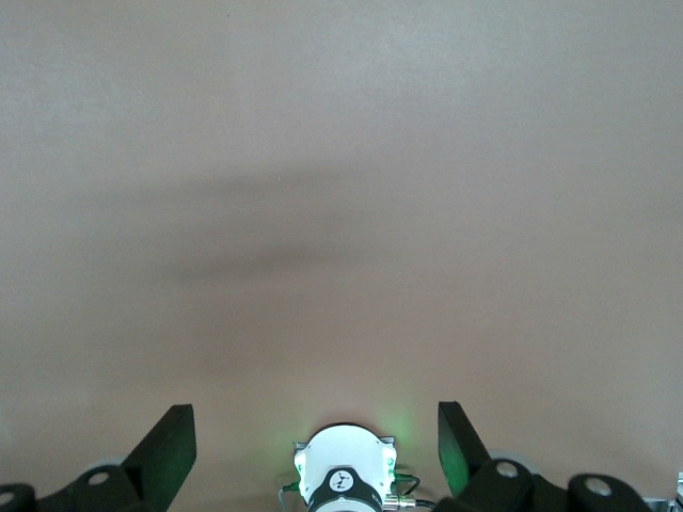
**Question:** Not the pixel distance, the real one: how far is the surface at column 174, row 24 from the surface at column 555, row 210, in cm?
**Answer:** 58.9 centimeters.

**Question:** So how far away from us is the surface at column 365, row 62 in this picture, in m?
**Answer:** 0.545 meters.

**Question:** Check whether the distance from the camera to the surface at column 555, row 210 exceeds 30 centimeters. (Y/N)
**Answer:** Y.

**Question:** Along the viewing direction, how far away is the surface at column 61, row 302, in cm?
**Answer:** 67.0 centimeters.

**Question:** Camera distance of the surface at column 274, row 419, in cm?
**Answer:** 75.9 centimeters.

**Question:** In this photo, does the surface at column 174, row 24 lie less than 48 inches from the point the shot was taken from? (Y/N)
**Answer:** Y.

